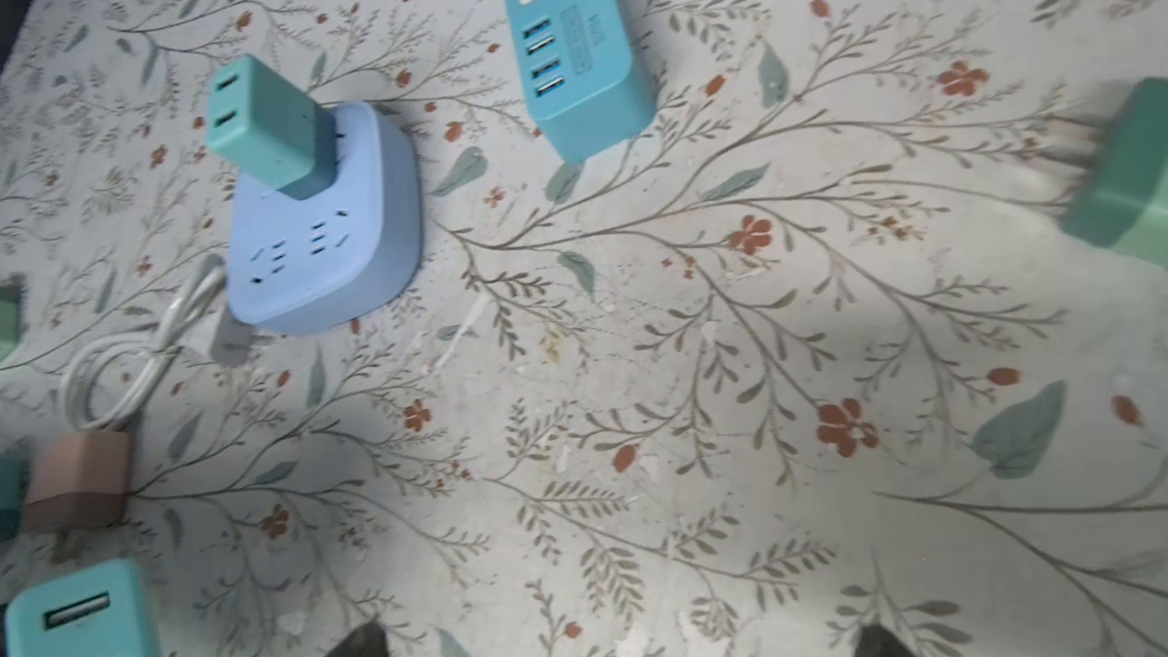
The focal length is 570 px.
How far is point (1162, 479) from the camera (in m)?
0.16
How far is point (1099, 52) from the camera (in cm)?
19.2
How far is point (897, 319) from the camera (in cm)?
19.4
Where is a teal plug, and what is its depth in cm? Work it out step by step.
Position in the image: (271, 128)
Opposite edges: (241, 171), (301, 91)
Apparent size = √((301 − 241)² + (171 − 91)²) = 100 px
Actual size ≈ 4.4 cm
Distance = focal length × actual size / apparent size = 570 × 4.4 / 100 = 25.1 cm
